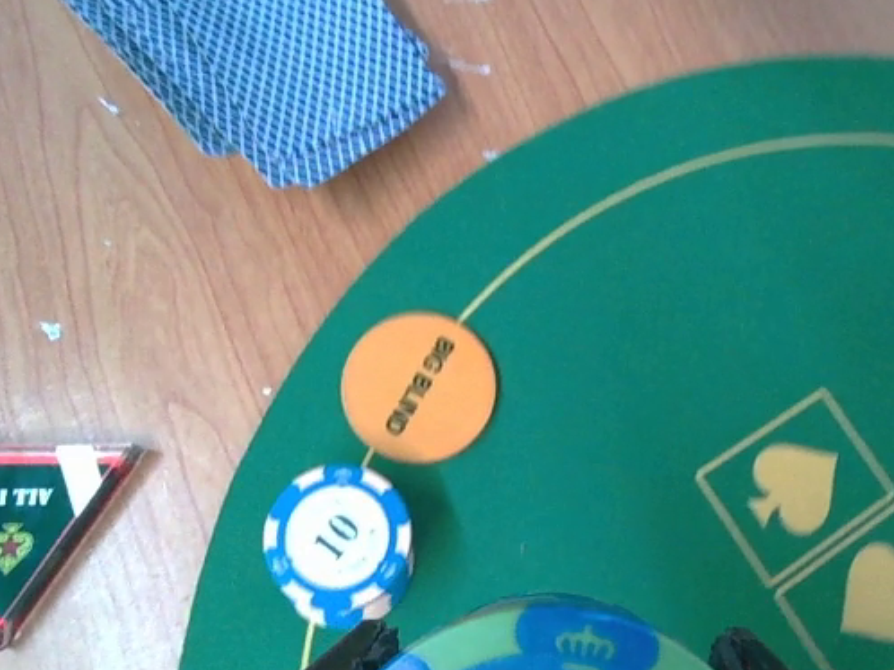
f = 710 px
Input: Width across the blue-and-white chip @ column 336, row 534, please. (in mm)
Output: 39 mm.
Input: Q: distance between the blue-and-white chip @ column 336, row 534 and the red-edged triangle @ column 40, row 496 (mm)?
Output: 96 mm.
